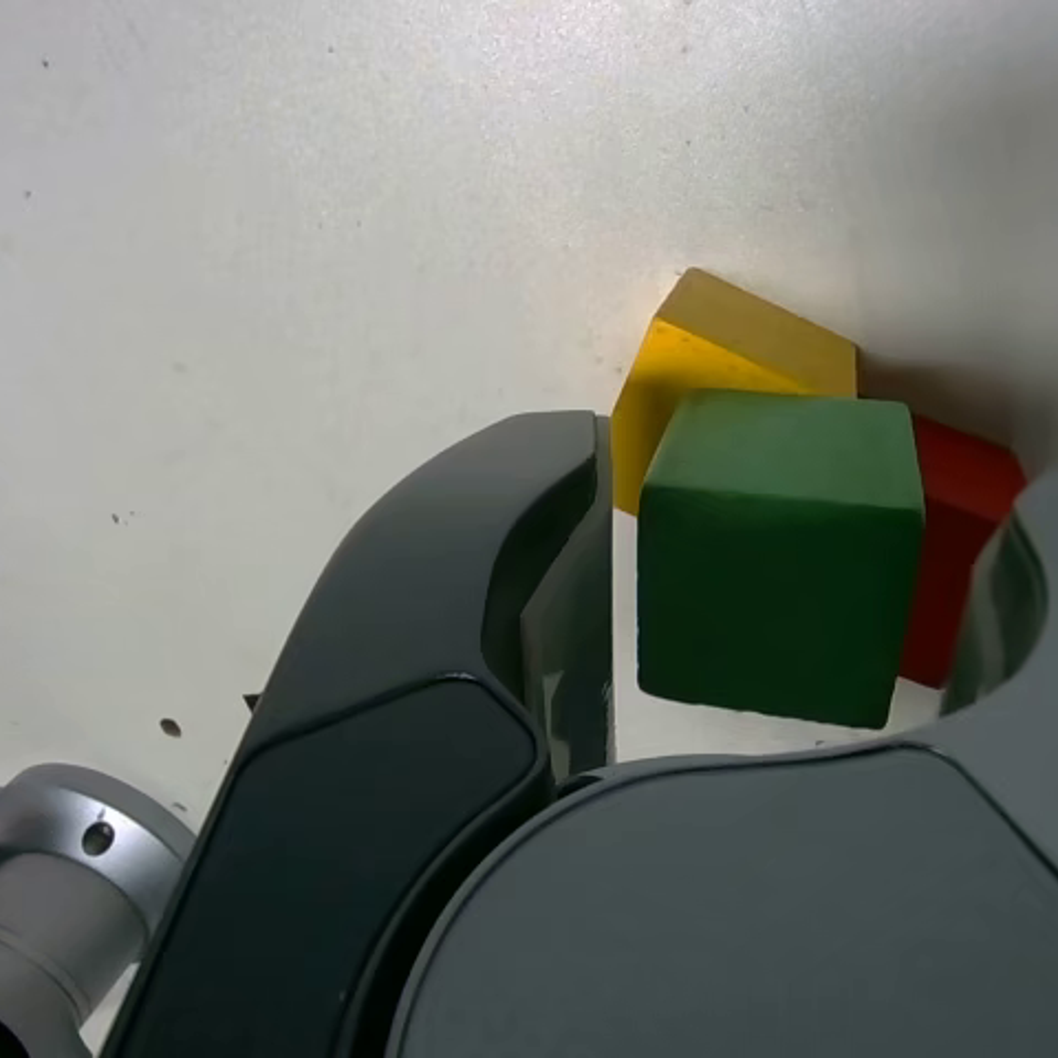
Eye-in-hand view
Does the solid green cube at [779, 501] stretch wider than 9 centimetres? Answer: No
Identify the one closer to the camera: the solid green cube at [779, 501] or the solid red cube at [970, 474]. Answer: The solid green cube
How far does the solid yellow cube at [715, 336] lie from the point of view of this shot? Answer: 5.9 inches
